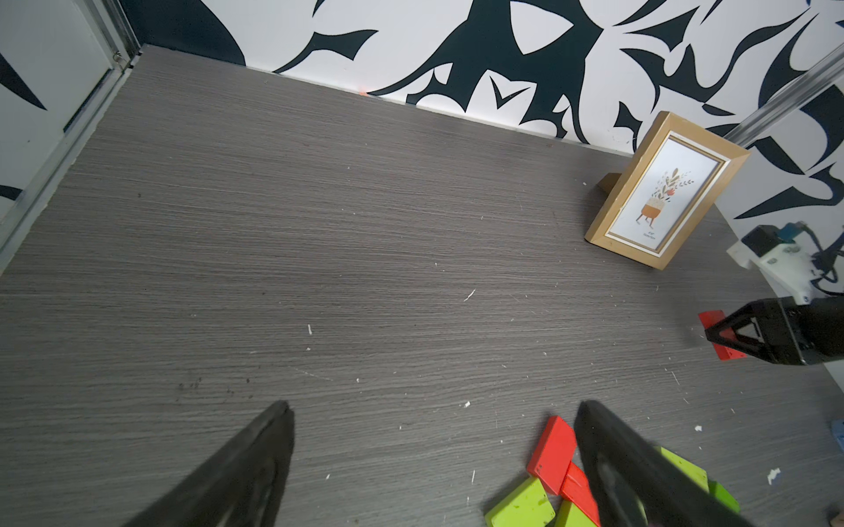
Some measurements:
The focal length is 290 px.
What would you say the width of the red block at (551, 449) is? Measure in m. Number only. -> 0.037
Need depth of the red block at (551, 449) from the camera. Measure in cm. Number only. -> 29.4
